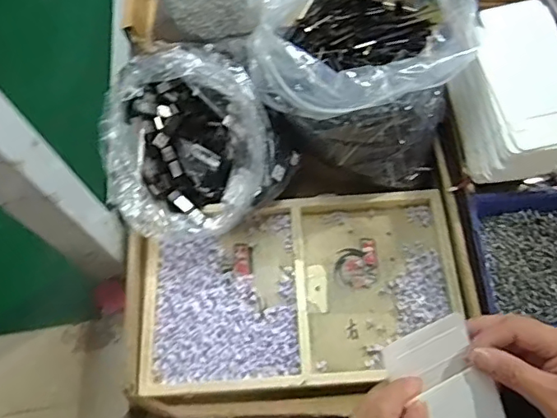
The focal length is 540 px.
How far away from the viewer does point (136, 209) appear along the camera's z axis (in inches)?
22.37

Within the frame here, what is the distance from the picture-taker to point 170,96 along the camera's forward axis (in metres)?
0.624

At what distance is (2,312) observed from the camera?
0.675m

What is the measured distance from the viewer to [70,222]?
18.04 inches

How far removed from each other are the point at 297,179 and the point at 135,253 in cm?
20.5

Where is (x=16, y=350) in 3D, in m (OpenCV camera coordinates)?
(-0.278, 0.148, 0.598)

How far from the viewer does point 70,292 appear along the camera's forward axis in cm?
69.3

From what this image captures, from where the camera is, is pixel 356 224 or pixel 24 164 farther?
pixel 356 224

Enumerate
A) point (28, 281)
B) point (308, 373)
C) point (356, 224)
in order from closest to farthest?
point (308, 373) → point (356, 224) → point (28, 281)

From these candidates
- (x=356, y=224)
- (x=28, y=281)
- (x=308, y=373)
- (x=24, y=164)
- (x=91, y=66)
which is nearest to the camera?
(x=24, y=164)

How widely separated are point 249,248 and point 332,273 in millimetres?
96

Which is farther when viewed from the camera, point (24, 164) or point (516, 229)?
point (516, 229)

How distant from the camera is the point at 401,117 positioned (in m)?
0.520

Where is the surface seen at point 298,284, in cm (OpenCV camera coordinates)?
(2.1, 7.8, 57.7)

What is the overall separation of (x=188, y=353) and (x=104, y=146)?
23.1 cm

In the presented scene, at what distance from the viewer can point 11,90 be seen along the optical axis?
2.436 ft

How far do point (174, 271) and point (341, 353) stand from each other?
0.196 metres

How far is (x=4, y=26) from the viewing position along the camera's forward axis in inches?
30.39

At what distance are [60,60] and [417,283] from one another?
1.882 feet

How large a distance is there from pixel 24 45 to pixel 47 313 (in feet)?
1.244

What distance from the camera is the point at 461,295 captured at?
551 mm

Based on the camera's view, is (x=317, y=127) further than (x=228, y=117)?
No

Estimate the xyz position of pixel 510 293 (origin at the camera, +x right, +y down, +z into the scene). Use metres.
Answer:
(0.232, 0.083, 0.544)
